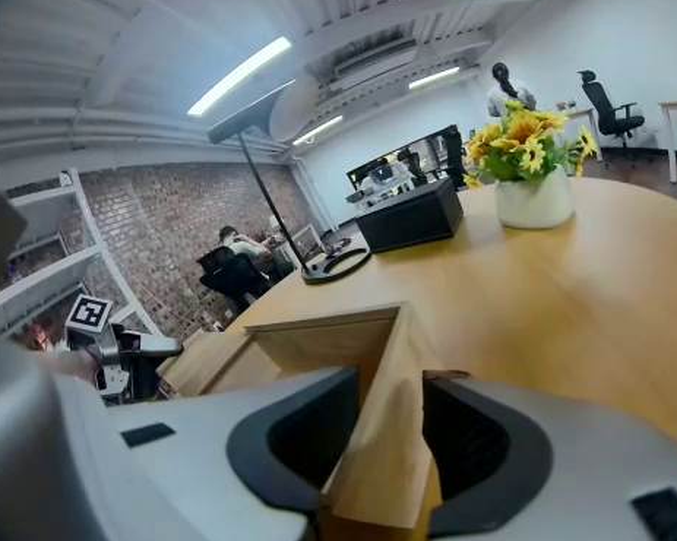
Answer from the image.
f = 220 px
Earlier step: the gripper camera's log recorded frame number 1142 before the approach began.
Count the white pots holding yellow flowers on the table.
There is one white pot of yellow flowers.

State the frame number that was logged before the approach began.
Frame 1142

Where along the depth axis is the spot at (x=309, y=344), counting from the camera, in m? Use a full sentence.
Measured from the camera, the spot at (x=309, y=344) is 0.22 m away.

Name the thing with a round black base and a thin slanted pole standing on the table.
A desk lamp

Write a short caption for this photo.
A gripper reaches toward an open wooden container on a round table in an office.

